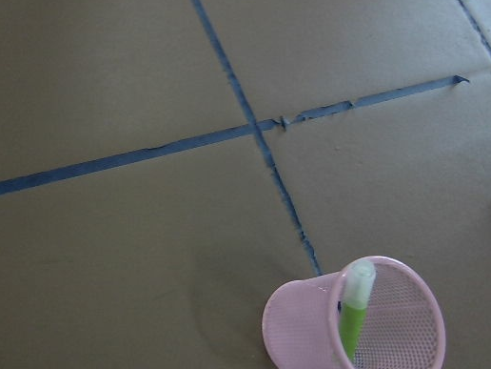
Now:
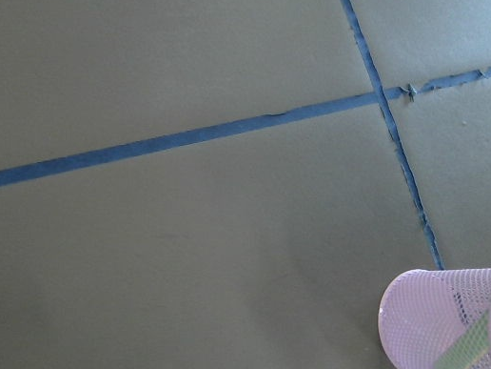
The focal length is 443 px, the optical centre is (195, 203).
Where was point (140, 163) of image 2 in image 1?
[22, 197]
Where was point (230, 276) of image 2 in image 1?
[112, 296]
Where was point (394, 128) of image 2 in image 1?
[269, 155]
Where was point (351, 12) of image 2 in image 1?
[223, 57]
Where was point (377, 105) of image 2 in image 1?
[252, 136]
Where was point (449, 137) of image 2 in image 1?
[323, 160]
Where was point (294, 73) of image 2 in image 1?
[172, 112]
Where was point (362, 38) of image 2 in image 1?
[234, 78]
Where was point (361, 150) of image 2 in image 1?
[238, 175]
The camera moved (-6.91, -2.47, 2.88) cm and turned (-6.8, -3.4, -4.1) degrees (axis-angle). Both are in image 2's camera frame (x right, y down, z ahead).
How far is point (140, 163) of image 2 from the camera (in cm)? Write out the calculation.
Match in image 1: (22, 197)
Lens distortion: small
Without the rotation = (22, 197) rotated by (6.8, 3.4, 4.1) degrees = (53, 133)
Parallax in x = 53 − 140 = -87 px
Pixels from centre = 53 − 195 = -142 px
Depth = (focal length × move right − pixels from centre × move ahead) / parallax = (443 × (-6.91) − (-142) × 2.88) / (-87) = (-3061.13 − (-408.96)) / (-87) = -2652.17 / (-87) = 30.5 cm
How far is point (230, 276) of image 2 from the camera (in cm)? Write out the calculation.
Match in image 1: (112, 296)
Lens distortion: small
Without the rotation = (112, 296) rotated by (6.8, 3.4, 4.1) degrees = (136, 237)
Parallax in x = 136 − 230 = -94 px
Pixels from centre = 136 − 195 = -59 px
Depth = (focal length × move right − pixels from centre × move ahead) / parallax = (443 × (-6.91) − (-59) × 2.88) / (-94) = (-3061.13 − (-169.92)) / (-94) = -2891.21 / (-94) = 30.8 cm
